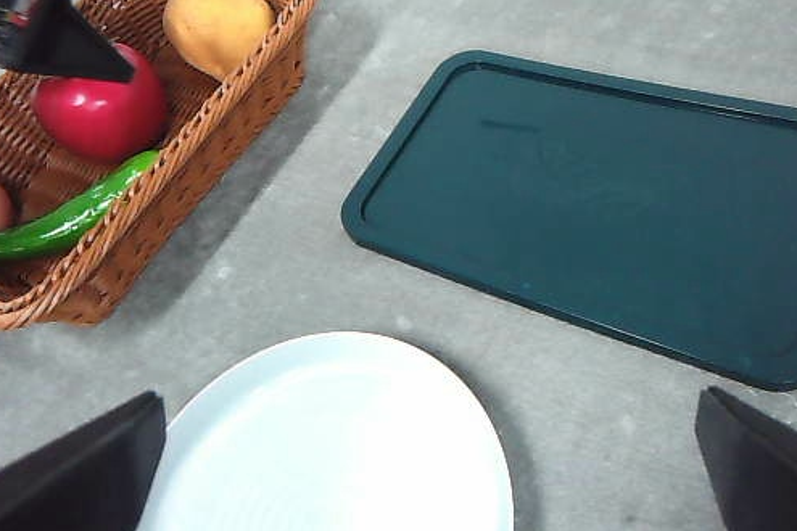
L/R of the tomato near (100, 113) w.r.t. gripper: Left.
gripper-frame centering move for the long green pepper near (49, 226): Left by 23 cm; down by 8 cm.
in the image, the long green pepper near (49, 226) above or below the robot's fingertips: Above.
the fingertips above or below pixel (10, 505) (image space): Above.
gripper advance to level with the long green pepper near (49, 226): 31 cm.
